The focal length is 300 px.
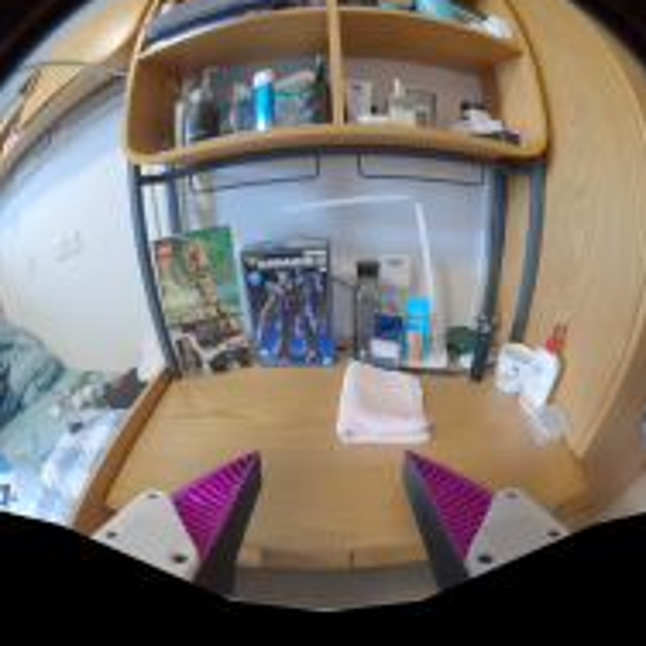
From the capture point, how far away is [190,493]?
99 mm

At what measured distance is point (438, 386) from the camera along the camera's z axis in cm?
65.6

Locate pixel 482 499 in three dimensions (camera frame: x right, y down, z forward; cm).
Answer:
(6.2, 6.8, 8.9)

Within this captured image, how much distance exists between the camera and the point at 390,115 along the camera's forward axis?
0.434 meters

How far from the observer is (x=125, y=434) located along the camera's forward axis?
506mm

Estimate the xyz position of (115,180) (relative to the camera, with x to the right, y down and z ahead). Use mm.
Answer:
(-676, -476, 712)

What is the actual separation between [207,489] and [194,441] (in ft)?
1.677

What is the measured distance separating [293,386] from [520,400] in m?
0.538

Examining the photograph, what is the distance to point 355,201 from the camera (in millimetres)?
747

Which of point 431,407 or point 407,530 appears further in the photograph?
point 431,407

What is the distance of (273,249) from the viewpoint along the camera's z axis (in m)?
0.629

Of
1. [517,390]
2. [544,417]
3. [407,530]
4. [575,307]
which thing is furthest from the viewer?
[517,390]

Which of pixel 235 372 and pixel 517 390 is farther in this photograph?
pixel 235 372

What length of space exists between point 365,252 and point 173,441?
66.8 cm

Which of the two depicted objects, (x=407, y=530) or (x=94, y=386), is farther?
(x=94, y=386)

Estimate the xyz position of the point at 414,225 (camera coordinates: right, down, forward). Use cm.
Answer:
(24.5, -26.8, 76.2)

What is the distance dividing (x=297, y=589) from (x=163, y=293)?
102.5 centimetres

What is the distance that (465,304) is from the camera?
0.848 metres

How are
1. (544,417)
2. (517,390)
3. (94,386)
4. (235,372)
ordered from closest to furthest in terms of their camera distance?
(544,417), (517,390), (235,372), (94,386)

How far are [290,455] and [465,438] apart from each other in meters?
0.336

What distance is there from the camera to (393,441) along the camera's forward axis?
0.514 meters

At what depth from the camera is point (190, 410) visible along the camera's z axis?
62.4 centimetres

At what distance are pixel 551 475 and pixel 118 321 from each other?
4.422 feet
